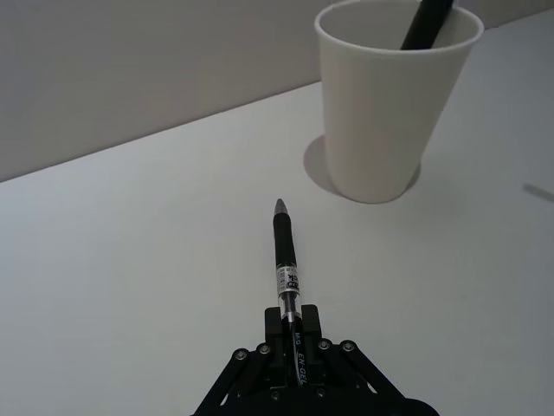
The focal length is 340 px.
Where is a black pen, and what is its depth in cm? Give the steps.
Location: (286, 257)
Opposite edges: (278, 294), (298, 292)
Span in the image = sqrt((298 - 278)^2 + (294 - 292)^2) = 20 px
True span: about 1.1 cm
Distance = focal length * true span / span in the image = 340 * 1.1 / 20 = 18.7 cm
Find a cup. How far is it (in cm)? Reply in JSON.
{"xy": [385, 93], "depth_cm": 17.4}
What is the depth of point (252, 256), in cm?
21.6
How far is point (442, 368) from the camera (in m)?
0.164
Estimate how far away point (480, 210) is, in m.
0.237
